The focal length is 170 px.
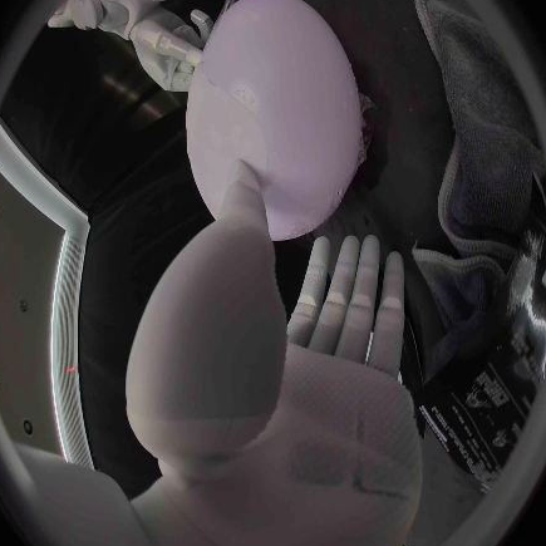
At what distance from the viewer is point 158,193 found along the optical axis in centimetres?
81.7

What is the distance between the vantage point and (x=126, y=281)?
28.31 inches

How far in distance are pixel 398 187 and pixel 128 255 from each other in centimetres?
112.0

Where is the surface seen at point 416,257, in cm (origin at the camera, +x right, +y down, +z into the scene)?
(9.8, -0.7, 9.3)

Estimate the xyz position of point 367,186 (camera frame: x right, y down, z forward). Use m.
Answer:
(0.094, -0.068, 0.147)

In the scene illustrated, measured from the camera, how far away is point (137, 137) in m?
0.776

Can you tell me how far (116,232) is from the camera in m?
0.815

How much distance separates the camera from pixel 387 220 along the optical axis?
13.5cm

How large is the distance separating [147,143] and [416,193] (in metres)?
1.380

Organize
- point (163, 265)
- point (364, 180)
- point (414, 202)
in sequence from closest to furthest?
point (414, 202) → point (364, 180) → point (163, 265)

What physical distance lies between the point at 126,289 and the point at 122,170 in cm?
73.9

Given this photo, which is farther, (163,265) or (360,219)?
(163,265)

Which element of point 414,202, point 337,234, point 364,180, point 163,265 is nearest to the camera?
point 414,202

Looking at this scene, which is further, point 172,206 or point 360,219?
point 172,206

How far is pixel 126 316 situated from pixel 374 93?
1060 millimetres

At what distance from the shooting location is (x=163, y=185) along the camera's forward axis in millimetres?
826

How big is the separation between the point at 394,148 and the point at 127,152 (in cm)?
142.1

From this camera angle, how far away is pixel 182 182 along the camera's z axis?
803 millimetres

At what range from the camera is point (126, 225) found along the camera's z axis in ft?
2.662

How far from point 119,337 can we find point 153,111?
110.5cm

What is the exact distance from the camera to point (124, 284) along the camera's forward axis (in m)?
0.718

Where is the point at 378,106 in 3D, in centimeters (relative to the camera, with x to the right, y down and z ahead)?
(8.1, -10.0, 9.0)

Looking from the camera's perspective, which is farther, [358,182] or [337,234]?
[337,234]
